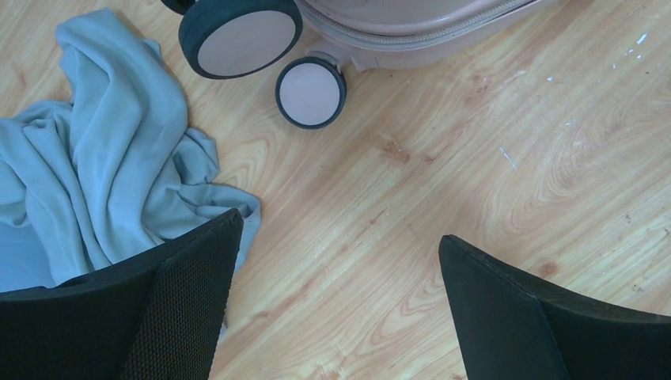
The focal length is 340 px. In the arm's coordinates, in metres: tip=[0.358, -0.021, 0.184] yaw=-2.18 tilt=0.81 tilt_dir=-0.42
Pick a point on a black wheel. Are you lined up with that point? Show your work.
Black wheel: at (311, 87)
Where the gripper would land if it went straight down: (378, 200)
Gap right in the image ≈ -0.051 m
Gap up in the image ≈ 0.092 m
Image right, in the arm's axes = (cos(yaw), sin(yaw)) = (cos(-2.18), sin(-2.18)) = (-0.572, -0.820)
Image up, in the arm's axes = (-sin(yaw), cos(yaw)) = (0.820, -0.572)
Move = gap right × image right + gap up × image up = -0.051 × (-0.572, -0.820) + 0.092 × (0.820, -0.572) = (0.105, -0.011) m
Goal = tip + move = (0.358, -0.021) + (0.105, -0.011) = (0.463, -0.032) m
Distance to move = √(0.105² + (-0.011)²) = 0.106 m
Lined up (within 0.02 m)? 0.106 ≥ 0.02, so no
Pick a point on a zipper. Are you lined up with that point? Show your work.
Zipper: at (357, 39)
Where the gripper would land if it went straight down: (378, 200)
Gap right in the image ≈ -0.008 m
Gap up in the image ≈ 0.113 m
Image right, in the arm's axes = (cos(yaw), sin(yaw)) = (cos(-2.18), sin(-2.18)) = (-0.572, -0.820)
Image up, in the arm's axes = (-sin(yaw), cos(yaw)) = (0.820, -0.572)
Move = gap right × image right + gap up × image up = -0.008 × (-0.572, -0.820) + 0.113 × (0.820, -0.572) = (0.097, -0.058) m
Goal = tip + move = (0.358, -0.021) + (0.097, -0.058) = (0.455, -0.079) m
Distance to move = √(0.097² + (-0.058)²) = 0.113 m
Lined up (within 0.02 m)? 0.113 ≥ 0.02, so no
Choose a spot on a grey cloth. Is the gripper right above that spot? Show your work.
Grey cloth: at (108, 166)
Where the gripper would land if it went straight down: (378, 200)
Gap right in the image ≈ -0.227 m
Gap up in the image ≈ 0.027 m
Image right, in the arm's axes = (cos(yaw), sin(yaw)) = (cos(-2.18), sin(-2.18)) = (-0.572, -0.820)
Image up, in the arm's axes = (-sin(yaw), cos(yaw)) = (0.820, -0.572)
Move = gap right × image right + gap up × image up = -0.227 × (-0.572, -0.820) + 0.027 × (0.820, -0.572) = (0.152, 0.171) m
Goal = tip + move = (0.358, -0.021) + (0.152, 0.171) = (0.510, 0.150) m
Distance to move = √(0.152² + 0.171²) = 0.229 m
Lined up (within 0.02 m)? 0.229 ≥ 0.02, so no
